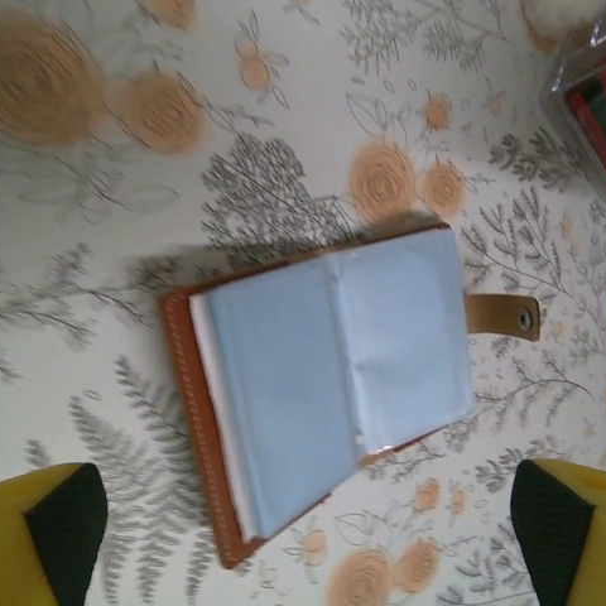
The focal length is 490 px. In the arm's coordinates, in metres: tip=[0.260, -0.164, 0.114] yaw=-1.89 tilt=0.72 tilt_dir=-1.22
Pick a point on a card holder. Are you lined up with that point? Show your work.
Card holder: pixel (332, 380)
Going straight down, the gripper lands at: (149, 394)
Error right in the picture ≈ 0.072 m
Error up in the picture ≈ -0.002 m
Picture right, in the arm's axes = (cos(yaw), sin(yaw)) = (cos(-1.89), sin(-1.89)) = (-0.314, -0.949)
Picture up, in the arm's axes = (-sin(yaw), cos(yaw)) = (0.949, -0.314)
Move = error right × picture right + error up × picture up = 0.072 × (-0.314, -0.949) + (-0.002) × (0.949, -0.314) = (-0.025, -0.068) m
Goal = tip + move = (0.260, -0.164) + (-0.025, -0.068) = (0.235, -0.232) m
Distance to move = √((-0.025)² + (-0.068)²) = 0.072 m
Lined up (within 0.02 m)? 0.072 ≥ 0.02, so no
